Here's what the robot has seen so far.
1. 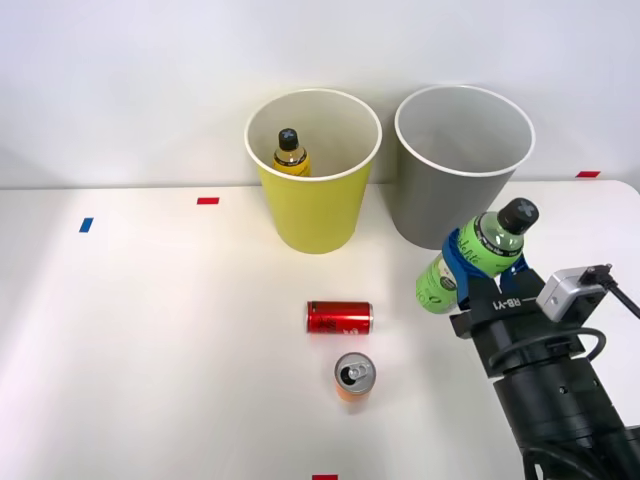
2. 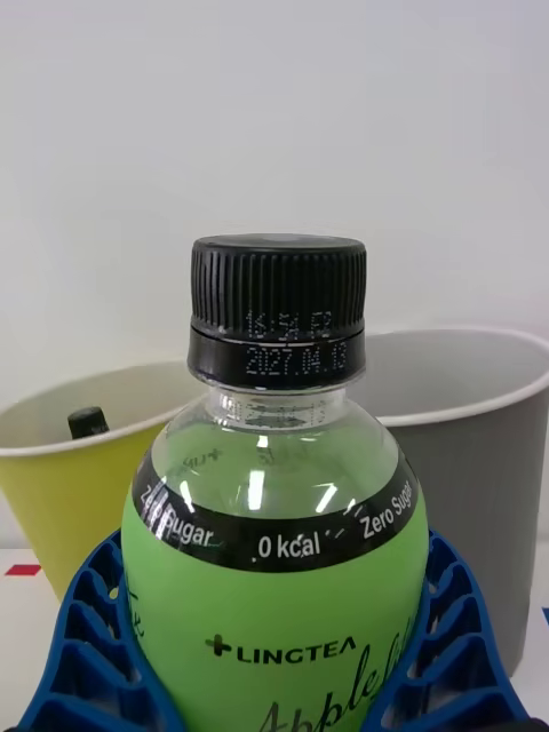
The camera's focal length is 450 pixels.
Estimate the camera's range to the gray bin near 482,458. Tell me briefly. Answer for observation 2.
Approximately 24.2 cm.
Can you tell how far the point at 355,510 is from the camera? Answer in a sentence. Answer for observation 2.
It's 8.5 cm away.
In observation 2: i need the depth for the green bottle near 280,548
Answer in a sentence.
Its depth is about 8.0 cm.
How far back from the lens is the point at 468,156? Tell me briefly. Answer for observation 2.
Close to 34.5 cm.
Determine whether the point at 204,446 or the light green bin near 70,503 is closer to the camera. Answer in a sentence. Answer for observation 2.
The point at 204,446 is closer.
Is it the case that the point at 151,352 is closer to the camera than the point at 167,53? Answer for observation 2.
No
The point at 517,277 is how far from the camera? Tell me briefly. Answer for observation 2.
Maybe 36.5 cm.
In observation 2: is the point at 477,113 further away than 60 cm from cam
No
